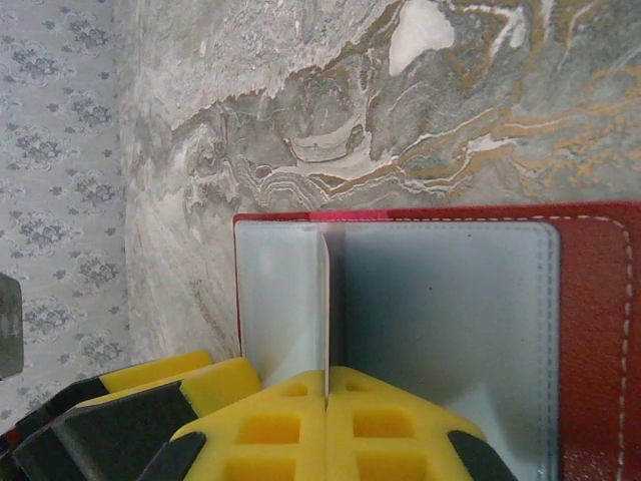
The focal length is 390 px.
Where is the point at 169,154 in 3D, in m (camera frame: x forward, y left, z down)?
(0.314, 0.122, -0.069)

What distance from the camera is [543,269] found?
69 mm

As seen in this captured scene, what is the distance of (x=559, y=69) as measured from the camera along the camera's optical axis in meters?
0.073

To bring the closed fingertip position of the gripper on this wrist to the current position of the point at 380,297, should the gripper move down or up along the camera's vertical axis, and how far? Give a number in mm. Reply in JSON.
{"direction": "up", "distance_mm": 20}

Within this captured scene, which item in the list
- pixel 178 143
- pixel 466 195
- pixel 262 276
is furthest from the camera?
pixel 178 143

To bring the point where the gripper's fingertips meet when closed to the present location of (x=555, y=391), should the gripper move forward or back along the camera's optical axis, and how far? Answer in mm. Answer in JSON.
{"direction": "back", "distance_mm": 25}

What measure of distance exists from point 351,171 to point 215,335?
0.158 meters

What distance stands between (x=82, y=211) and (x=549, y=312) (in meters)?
0.618

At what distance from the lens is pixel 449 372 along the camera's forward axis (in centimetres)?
8.5

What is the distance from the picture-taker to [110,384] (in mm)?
220

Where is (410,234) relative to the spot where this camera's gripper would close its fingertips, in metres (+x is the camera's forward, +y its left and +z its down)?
(0.004, -0.021, -0.037)

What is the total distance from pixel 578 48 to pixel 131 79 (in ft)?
1.576

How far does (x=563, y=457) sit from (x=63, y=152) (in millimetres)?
643

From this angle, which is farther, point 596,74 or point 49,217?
point 49,217

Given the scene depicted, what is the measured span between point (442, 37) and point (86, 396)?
240 mm

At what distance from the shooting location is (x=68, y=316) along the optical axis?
1.765 ft

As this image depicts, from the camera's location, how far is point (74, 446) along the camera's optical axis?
0.370 feet

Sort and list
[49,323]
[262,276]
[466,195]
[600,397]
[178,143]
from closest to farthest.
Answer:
1. [600,397]
2. [466,195]
3. [262,276]
4. [178,143]
5. [49,323]

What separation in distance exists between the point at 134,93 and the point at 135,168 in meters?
0.082

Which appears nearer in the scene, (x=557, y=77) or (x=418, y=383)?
(x=557, y=77)

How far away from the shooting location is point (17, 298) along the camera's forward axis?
0.173m

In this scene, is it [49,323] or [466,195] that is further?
[49,323]

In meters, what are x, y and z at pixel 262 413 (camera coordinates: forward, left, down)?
(0.071, 0.011, 0.032)

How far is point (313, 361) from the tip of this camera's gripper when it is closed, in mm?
37

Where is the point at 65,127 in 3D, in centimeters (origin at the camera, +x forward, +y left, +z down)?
(54.3, 35.9, -15.9)

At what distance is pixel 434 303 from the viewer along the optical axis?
0.292ft

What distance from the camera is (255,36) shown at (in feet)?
0.582
